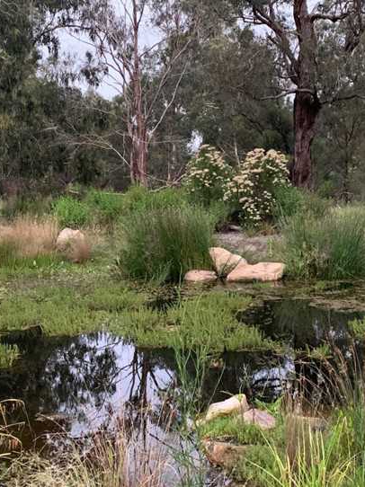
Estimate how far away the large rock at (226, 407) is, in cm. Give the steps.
Opposite edges: (203, 417), (248, 405)
Physical size ~ 24.2 cm
Size in the image = sqrt((248 - 203)**2 + (417 - 405)**2) = 47 px
Focal length ~ 560 px
Depth = focal length * physical size / size in the image = 560 * 24.2 / 47 = 288.3 cm
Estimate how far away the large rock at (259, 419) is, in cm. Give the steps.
Opposite edges: (242, 413), (276, 425)
Physical size ~ 17.9 cm
Size in the image = sqrt((276 - 242)**2 + (425 - 413)**2) = 36 px
Depth = focal length * physical size / size in the image = 560 * 17.9 / 36 = 278.4 cm
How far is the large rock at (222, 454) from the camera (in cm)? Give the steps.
Opposite edges: (202, 442), (246, 451)
Physical size ~ 19.7 cm
Size in the image = sqrt((246 - 202)**2 + (451 - 442)**2) = 45 px
Depth = focal length * physical size / size in the image = 560 * 19.7 / 45 = 245.2 cm
